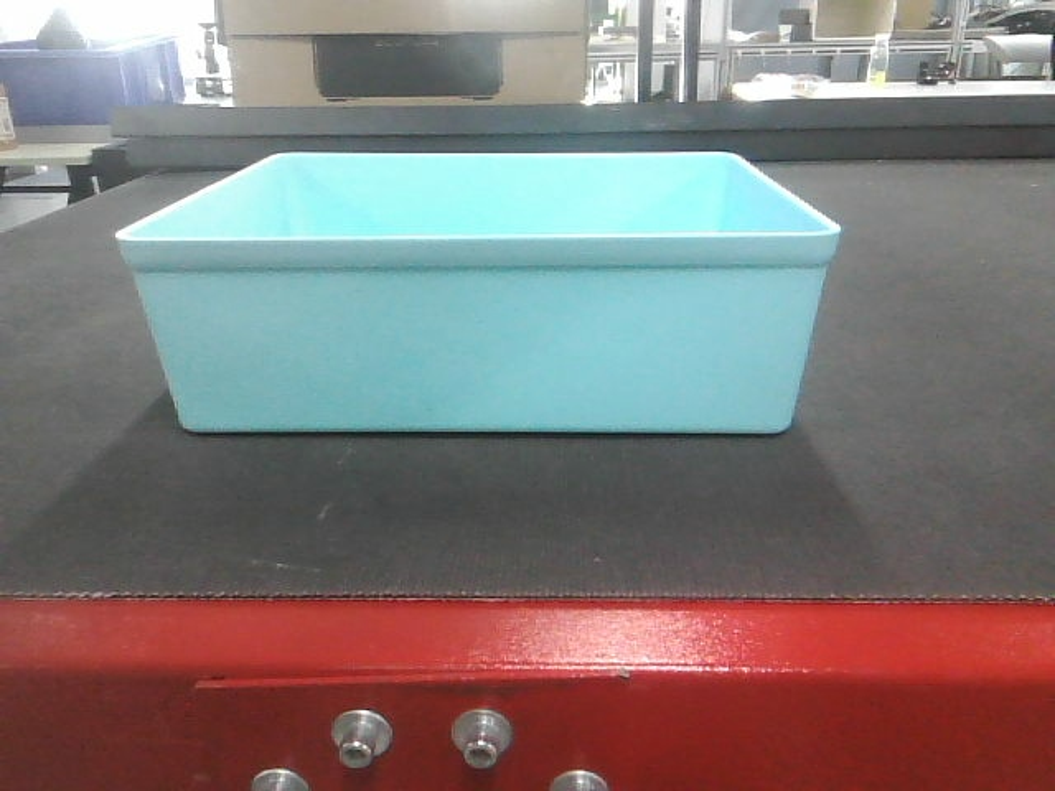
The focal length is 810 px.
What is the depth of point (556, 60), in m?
1.091
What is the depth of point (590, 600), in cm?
28.5
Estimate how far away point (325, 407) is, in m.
0.389
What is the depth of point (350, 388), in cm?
38.5
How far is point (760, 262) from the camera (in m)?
0.349
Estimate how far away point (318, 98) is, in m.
1.110
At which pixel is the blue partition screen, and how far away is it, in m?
(42, 84), 1.769 m
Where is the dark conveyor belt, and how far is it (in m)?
(919, 440), 0.386 m
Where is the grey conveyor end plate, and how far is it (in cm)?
(787, 132), 107.1 cm
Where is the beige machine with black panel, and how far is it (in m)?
(279, 51), 1.097 m
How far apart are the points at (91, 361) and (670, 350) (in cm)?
35.4
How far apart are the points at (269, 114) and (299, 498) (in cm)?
91.0
